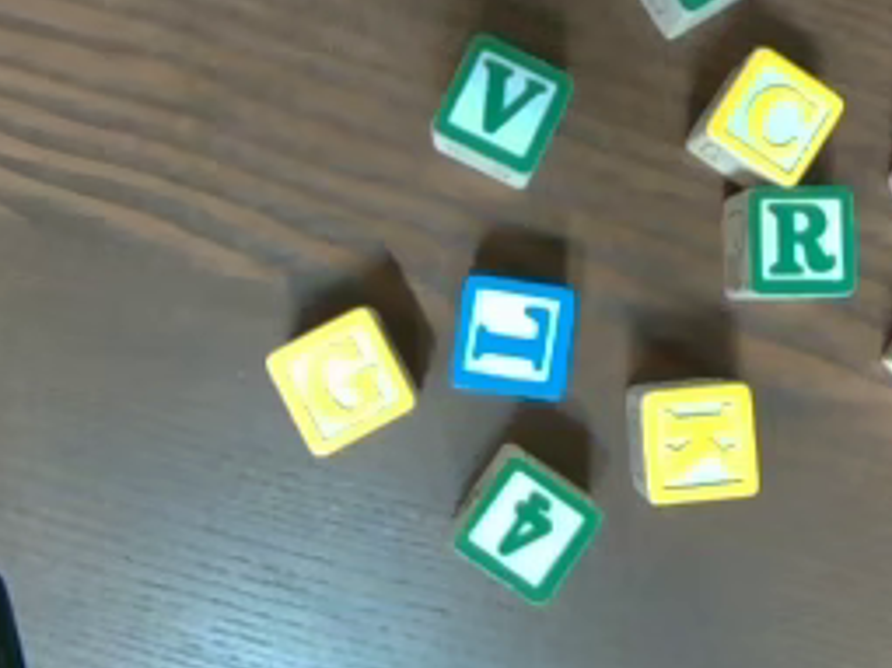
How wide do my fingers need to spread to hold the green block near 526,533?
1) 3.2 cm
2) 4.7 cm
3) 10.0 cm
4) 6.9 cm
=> 1) 3.2 cm
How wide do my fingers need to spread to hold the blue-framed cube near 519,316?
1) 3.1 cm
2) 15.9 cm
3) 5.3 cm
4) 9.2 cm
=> 1) 3.1 cm
